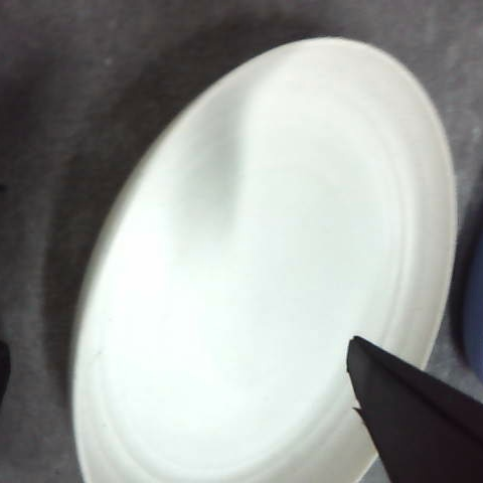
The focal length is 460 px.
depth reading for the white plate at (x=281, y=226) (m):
0.19
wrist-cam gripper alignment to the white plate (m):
right: 0.04, up: 0.01
